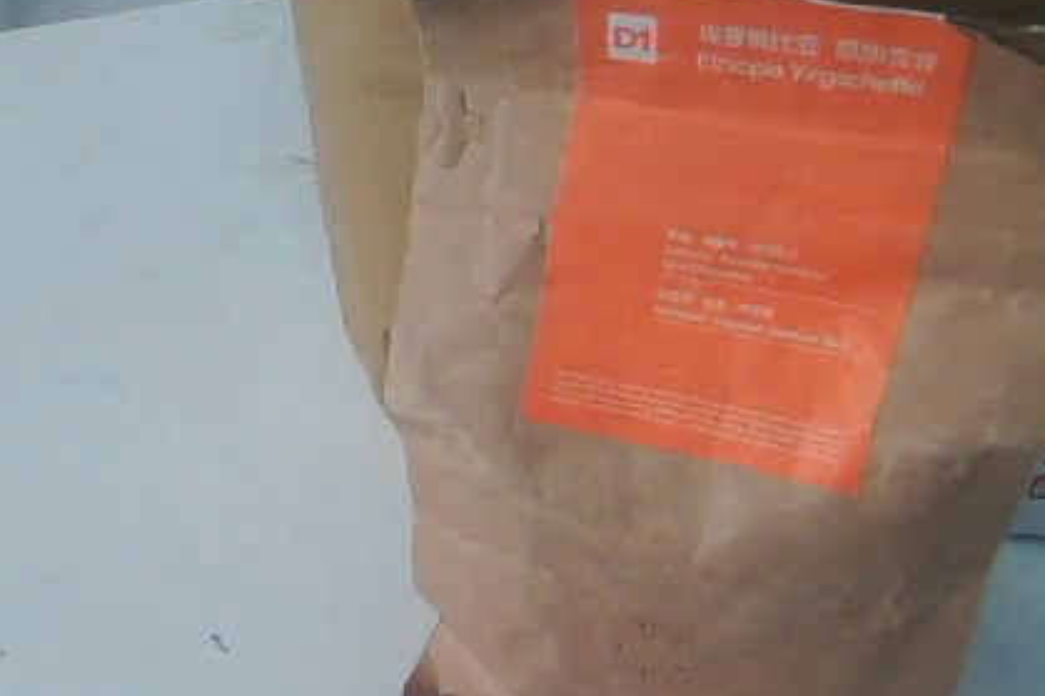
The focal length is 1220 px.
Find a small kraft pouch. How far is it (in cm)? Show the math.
Position in the image: (739, 427)
Opposite edges: (390, 361), (1043, 451)
Span in the image = √((1043 − 390)² + (451 − 361)²) = 659 px
Physical span ≈ 11.8 cm
Distance = focal length × physical span ÷ span in the image = 1220 × 11.8 ÷ 659 = 21.8 cm
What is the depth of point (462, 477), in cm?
24.7
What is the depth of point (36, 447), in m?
0.386
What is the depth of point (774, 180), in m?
0.211
